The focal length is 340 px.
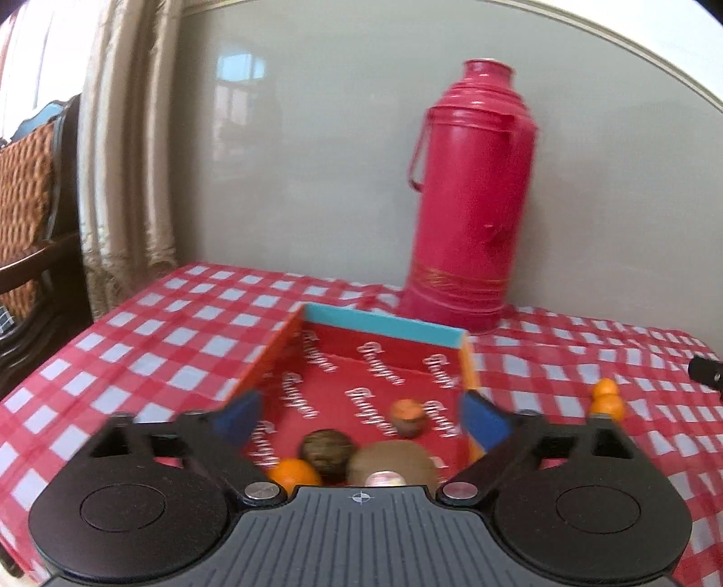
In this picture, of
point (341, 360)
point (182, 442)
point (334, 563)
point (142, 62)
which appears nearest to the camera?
point (334, 563)

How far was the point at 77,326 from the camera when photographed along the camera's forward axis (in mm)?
541

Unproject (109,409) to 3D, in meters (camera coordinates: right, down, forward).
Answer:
(-0.226, 0.087, 0.231)

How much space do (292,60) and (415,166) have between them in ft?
0.925

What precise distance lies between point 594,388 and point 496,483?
338 mm

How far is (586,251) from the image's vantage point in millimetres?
488

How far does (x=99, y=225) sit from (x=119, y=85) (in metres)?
0.252

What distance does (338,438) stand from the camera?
0.222 meters

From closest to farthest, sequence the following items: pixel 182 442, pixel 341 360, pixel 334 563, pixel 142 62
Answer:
1. pixel 334 563
2. pixel 182 442
3. pixel 341 360
4. pixel 142 62

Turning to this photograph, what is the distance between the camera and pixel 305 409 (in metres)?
0.277

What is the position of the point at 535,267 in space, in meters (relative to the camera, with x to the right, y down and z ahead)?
(0.297, -0.076, 0.518)

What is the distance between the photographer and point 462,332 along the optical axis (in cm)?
31.3

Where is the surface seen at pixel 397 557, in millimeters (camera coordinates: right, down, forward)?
(6, 40, 44)

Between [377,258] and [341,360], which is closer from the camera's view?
[341,360]

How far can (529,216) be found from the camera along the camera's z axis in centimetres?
48.7

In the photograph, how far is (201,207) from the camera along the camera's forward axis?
57.4 cm

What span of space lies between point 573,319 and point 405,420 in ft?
1.395

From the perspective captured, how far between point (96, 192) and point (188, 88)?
0.856 feet

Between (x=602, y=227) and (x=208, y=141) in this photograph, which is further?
(x=208, y=141)

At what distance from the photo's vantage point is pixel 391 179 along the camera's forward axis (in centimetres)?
50.4

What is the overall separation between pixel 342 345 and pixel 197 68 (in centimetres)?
58.5

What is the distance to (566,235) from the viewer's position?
0.485m

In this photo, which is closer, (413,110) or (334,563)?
(334,563)
